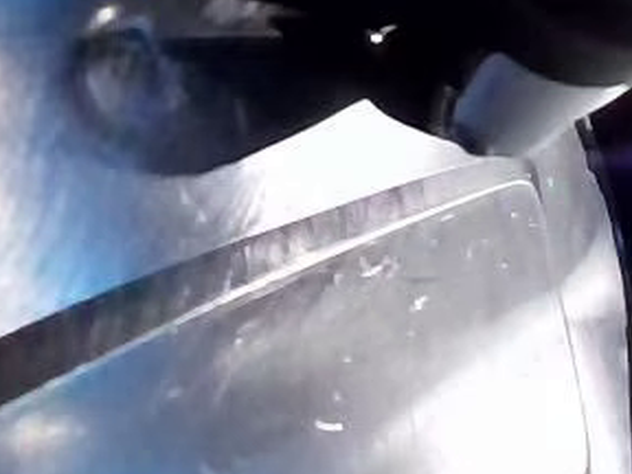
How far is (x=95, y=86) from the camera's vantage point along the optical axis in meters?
0.072

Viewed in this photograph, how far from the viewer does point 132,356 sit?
0.077m

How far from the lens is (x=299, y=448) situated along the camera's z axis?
0.095 meters

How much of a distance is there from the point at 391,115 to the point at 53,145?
0.043 metres

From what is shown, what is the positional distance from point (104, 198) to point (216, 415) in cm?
3.1

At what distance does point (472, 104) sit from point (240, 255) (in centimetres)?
3.4

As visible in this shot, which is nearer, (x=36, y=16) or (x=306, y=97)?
(x=36, y=16)

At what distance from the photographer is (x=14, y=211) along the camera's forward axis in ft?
0.222

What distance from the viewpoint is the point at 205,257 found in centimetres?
8.4

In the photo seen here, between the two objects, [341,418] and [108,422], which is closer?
[108,422]

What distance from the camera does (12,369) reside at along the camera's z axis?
0.067 m

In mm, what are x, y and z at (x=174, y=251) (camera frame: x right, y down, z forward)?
(-17, 2, 81)

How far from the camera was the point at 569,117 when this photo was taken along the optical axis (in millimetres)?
71

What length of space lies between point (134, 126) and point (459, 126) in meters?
0.037

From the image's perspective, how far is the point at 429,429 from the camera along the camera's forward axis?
0.116m

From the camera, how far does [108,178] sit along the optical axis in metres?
0.075

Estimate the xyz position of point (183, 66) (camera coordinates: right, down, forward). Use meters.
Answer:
(-0.016, -0.020, 0.078)

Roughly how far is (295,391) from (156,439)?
2.2cm

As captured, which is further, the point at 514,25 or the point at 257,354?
the point at 257,354

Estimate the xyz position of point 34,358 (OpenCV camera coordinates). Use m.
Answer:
(-0.029, 0.013, 0.069)
